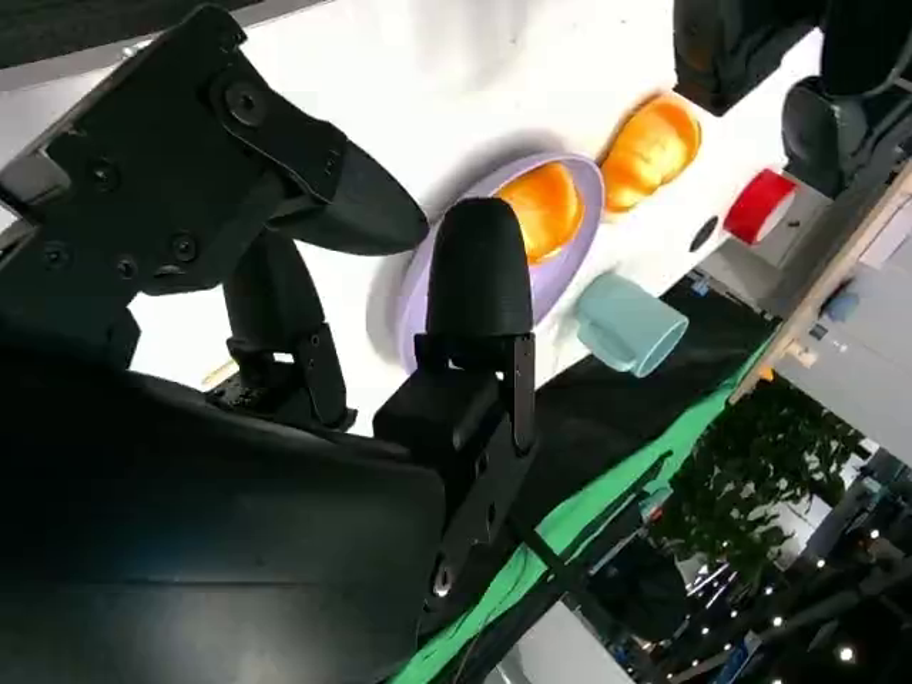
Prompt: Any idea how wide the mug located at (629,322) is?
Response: 116 mm

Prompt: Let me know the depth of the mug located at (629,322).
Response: 565 mm

